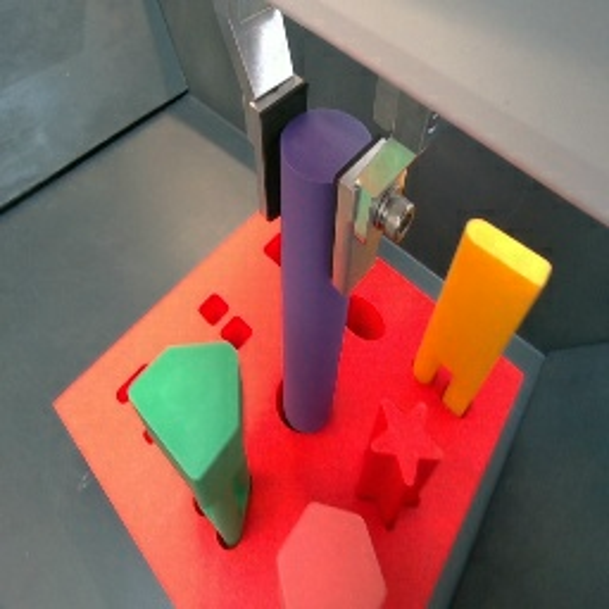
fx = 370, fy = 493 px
the green triangular-topped peg near (201, 424) vs the spot at (407, 108) closest:
the spot at (407, 108)
lens-to-pinkish-red faceted peg near (331, 567) distance:
0.11 m
the spot at (424, 415) camera range:
0.19 m
further back: the spot at (355, 51) or the spot at (538, 63):
the spot at (355, 51)
depth at the spot at (572, 296):
0.30 m
